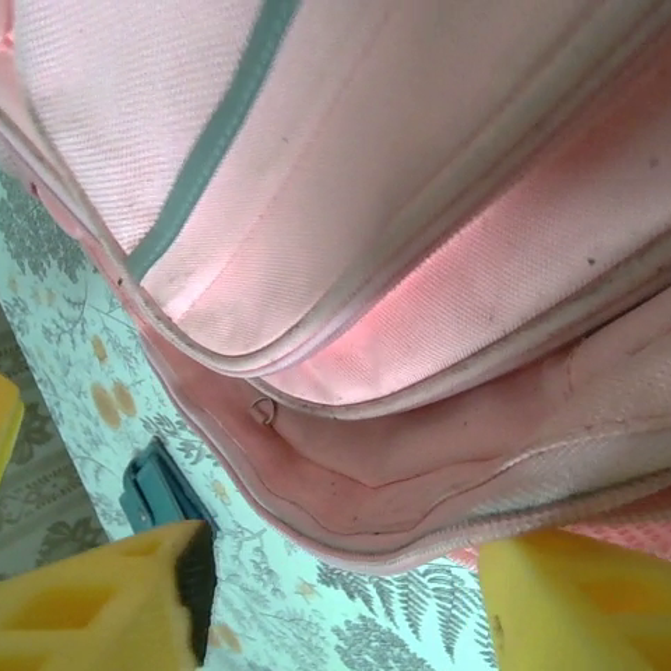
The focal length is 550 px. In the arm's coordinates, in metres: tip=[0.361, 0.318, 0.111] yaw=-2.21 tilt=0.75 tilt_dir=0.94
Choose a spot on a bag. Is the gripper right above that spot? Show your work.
Bag: pixel (496, 229)
Going straight down, the gripper lands at: (566, 353)
Error right in the picture ≈ 0.003 m
Error up in the picture ≈ 0.047 m
Picture right, in the arm's axes = (cos(yaw), sin(yaw)) = (cos(-2.21), sin(-2.21)) = (-0.597, -0.803)
Picture up, in the arm's axes = (-sin(yaw), cos(yaw)) = (0.803, -0.597)
Move = error right · picture right + error up · picture up = 0.003 · (-0.597, -0.803) + 0.047 · (0.803, -0.597) = (0.036, -0.030) m
New position = tip + move = (0.361, 0.318) + (0.036, -0.030) = (0.397, 0.288) m
Length of the move = √(0.036² + (-0.030)²) = 0.047 m
Lined up (within 0.02 m)? 0.047 ≥ 0.02, so no
